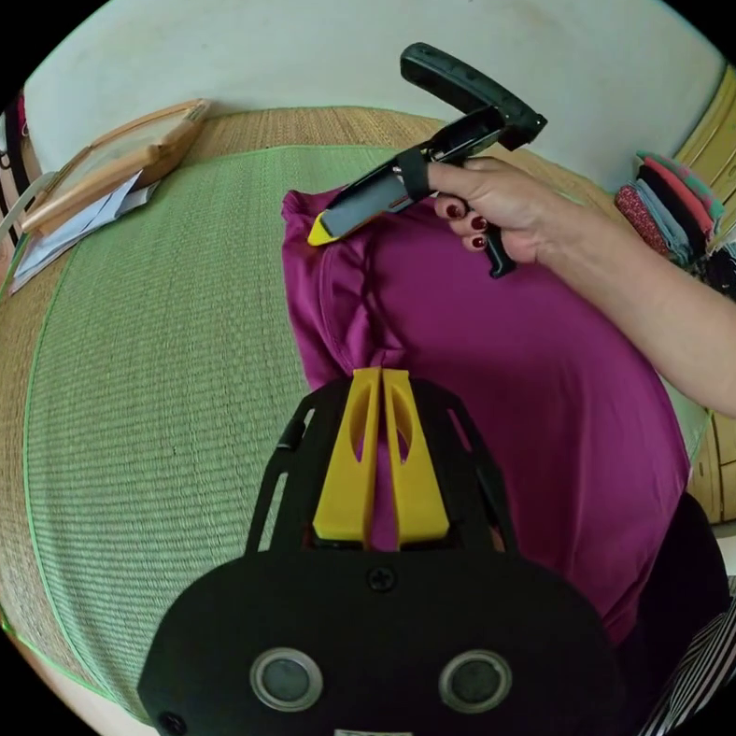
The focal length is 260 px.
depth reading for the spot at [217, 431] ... 188 mm
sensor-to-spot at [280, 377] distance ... 213 mm
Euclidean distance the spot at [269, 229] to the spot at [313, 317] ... 153 mm
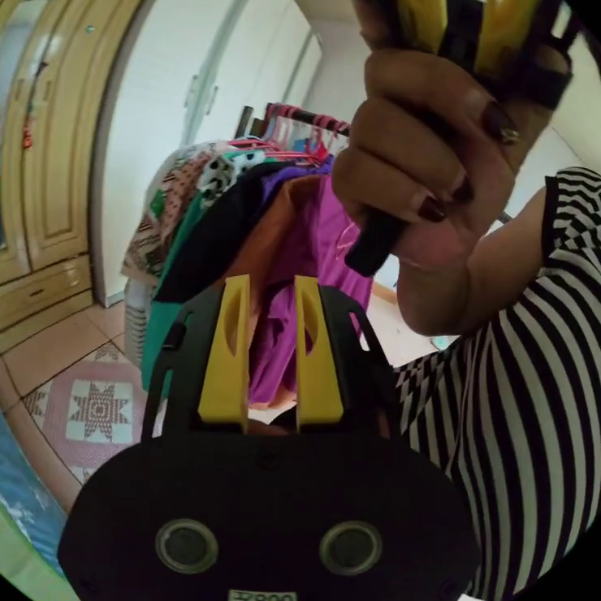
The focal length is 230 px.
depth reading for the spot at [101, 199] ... 777 mm
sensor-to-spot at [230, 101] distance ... 1138 mm
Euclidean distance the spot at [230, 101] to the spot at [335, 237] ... 1492 mm
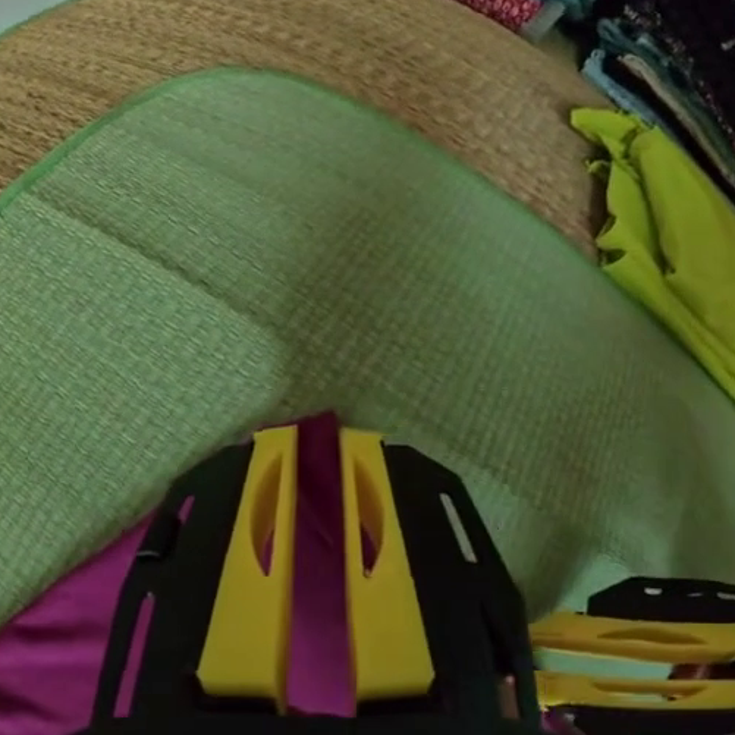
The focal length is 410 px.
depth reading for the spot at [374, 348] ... 236 mm
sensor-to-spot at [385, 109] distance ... 330 mm
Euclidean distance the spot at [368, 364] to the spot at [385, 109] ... 246 mm
